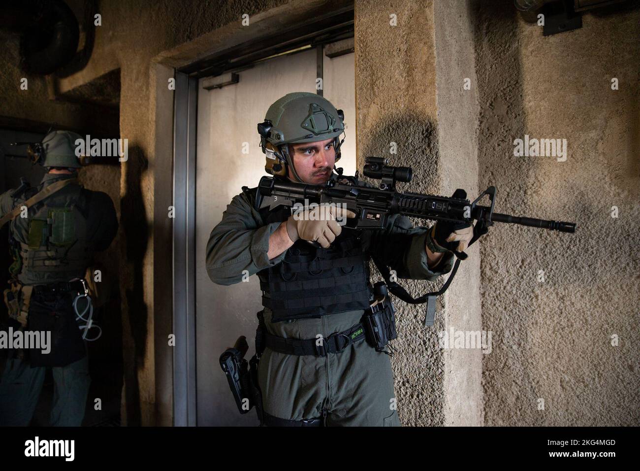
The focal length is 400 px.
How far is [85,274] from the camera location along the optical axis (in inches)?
113

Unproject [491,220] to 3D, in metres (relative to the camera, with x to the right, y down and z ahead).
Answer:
(0.53, -0.04, 1.22)

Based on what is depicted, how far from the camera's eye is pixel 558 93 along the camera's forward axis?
1744mm

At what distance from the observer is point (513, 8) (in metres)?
1.82

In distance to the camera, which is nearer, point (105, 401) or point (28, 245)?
point (28, 245)

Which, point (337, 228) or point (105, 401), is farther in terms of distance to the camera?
point (105, 401)

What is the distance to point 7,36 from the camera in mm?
3557

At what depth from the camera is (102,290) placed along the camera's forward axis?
2.87 metres

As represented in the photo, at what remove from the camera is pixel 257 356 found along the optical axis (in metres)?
1.59

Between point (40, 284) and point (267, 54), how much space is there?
7.17 ft

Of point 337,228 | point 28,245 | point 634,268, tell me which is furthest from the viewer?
point 28,245

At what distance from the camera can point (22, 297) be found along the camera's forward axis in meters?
2.73

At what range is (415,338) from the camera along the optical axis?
1664mm

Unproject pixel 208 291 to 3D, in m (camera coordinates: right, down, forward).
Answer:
(-0.84, 0.42, 2.97)

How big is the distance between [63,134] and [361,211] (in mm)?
2552

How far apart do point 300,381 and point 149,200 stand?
79.7 inches

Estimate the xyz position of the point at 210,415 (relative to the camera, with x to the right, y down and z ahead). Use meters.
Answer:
(-0.81, 1.33, 2.95)

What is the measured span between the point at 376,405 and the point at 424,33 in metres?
1.44

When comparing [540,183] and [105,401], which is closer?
[540,183]

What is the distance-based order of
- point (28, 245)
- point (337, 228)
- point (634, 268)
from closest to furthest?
point (337, 228)
point (634, 268)
point (28, 245)

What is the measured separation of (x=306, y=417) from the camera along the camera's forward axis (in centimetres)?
139

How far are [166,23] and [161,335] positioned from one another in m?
2.20

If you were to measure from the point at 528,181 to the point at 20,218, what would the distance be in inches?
124
